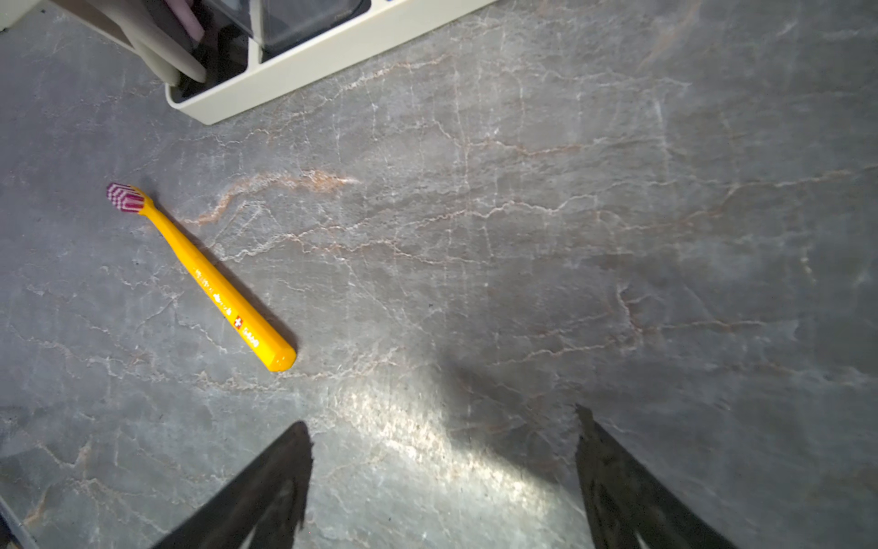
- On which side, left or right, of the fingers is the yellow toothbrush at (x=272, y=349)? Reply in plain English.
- To center on the yellow toothbrush at (x=272, y=349), the arm must translate left.
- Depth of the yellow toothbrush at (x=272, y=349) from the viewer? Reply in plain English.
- The yellow toothbrush at (x=272, y=349) is at a depth of 154 mm.
